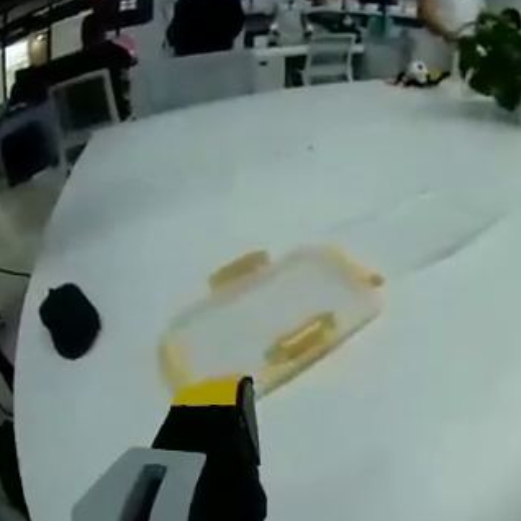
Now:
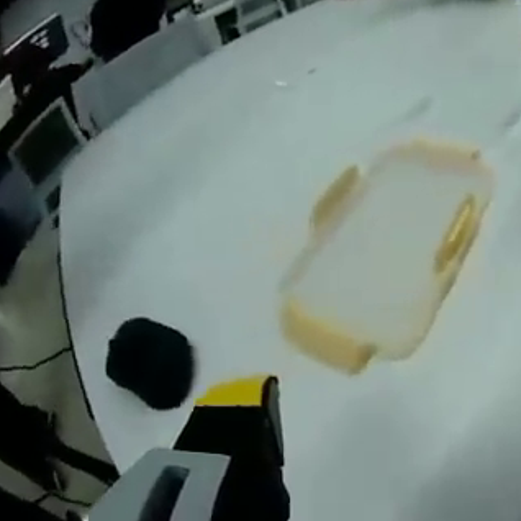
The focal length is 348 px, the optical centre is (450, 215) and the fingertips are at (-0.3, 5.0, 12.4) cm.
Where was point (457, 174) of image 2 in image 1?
[351, 291]
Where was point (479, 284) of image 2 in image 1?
[308, 390]
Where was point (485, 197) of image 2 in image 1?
[359, 320]
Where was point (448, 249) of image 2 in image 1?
[284, 350]
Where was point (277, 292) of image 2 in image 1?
[167, 327]
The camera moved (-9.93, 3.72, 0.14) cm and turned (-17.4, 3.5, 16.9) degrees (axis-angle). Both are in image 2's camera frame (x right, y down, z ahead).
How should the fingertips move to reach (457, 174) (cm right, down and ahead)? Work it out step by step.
In image 1: (351, 291)
Lens distortion: small
With the camera's turn undone = (351, 291) rotated by (17.4, -3.5, -16.9) degrees = (342, 214)
Disparity in x = 342 − 457 = -115 px
Pixels from centre = 342 − 450 = -108 px
Depth = (focal length × move right − pixels from centre × move ahead) / disparity = (348 × (-9.93) − (-108) × 0.14) / (-115) = (-3455.64 − (-15.12)) / (-115) = -3440.52 / (-115) = 29.9 cm
Right of the camera = (x − centre x) × depth / focal length = (457 − 450) × 29.9 / 348 = 0.6 cm
Down from the camera = (y − centre y) × depth / focal length = (174 − 215) × 29.9 / 348 = -3.5 cm
Offset = (right, down, depth) − fingertips = (0.6, -3.5, 29.9) − (-0.3, 5.0, 12.4) = (0.9, -8.5, 17.5) cm
Between the fingers? no
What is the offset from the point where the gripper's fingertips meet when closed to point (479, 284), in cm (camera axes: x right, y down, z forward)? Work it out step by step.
In image 1: (308, 390)
Lens distortion: too large to triangulate
Depth ≈ 22.2 cm
Right of the camera = (x − centre x) × depth / focal length = (479 − 450) × 22.2 / 348 = 1.8 cm
Down from the camera = (y − centre y) × depth / focal length = (284 − 215) × 22.2 / 348 = 4.4 cm
Offset = (right, down, depth) − fingertips = (1.8, 4.4, 22.2) − (-0.3, 5.0, 12.4) = (2.1, -0.6, 9.8) cm
Between the fingers? no
